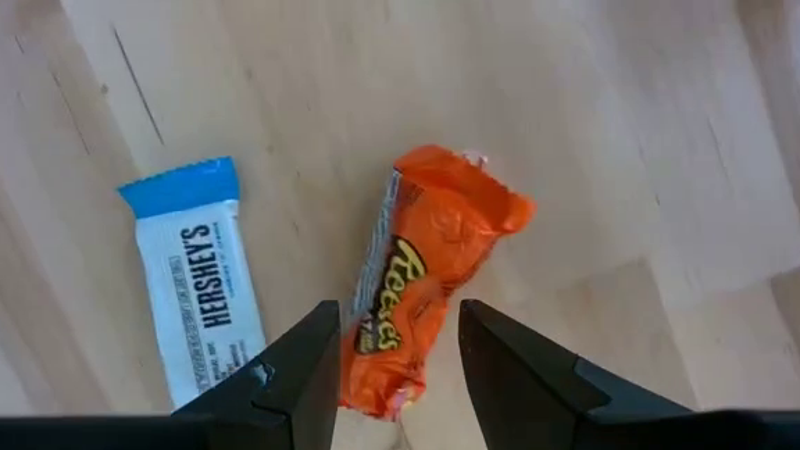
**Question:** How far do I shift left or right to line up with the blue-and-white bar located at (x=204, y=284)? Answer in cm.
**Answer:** 5.9 cm left, roughly.

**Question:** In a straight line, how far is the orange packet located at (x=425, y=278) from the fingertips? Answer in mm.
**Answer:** The fingertips are 14 mm from the orange packet located at (x=425, y=278).

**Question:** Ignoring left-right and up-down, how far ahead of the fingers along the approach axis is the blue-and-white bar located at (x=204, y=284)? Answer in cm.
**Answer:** Something like 2.6 cm.

